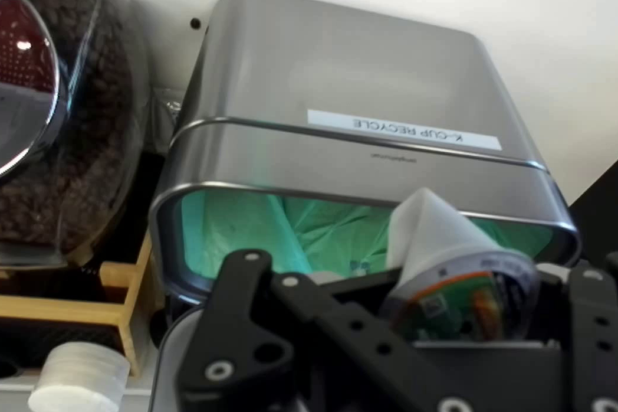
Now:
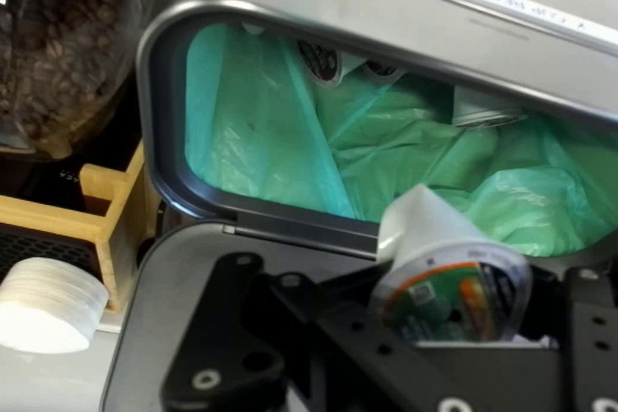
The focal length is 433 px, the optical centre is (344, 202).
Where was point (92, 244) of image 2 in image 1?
[115, 327]
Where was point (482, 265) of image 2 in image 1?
moved
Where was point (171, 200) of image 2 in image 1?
[177, 294]
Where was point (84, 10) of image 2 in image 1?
[96, 152]
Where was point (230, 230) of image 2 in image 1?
hidden
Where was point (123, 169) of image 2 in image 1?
[134, 261]
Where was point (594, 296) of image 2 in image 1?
on the gripper
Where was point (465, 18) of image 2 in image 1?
[370, 154]
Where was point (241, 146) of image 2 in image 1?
[226, 244]
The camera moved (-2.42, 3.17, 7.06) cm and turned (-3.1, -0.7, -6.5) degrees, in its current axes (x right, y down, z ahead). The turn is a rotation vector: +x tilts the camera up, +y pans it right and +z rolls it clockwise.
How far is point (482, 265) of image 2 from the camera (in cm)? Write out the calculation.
Same point in image 1: it moved, so can't triangulate
Depth by eye ~ 13.2 cm
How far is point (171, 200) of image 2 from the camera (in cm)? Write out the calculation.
Same point in image 1: (177, 294)
Lens distortion: small
Without the rotation = (177, 294) rotated by (3.1, 0.7, 6.5) degrees = (177, 251)
Parallax in y = 251 - 200 = 51 px
Pixels from centre = 251 - 202 = 49 px
Depth = (focal length * move down - pixels from centre * move ahead) / parallax = (433 * 3.17 - 49 * 7.06) / 51 = (1372.61 - 345.94) / 51 = 1026.67 / 51 = 20.1 cm
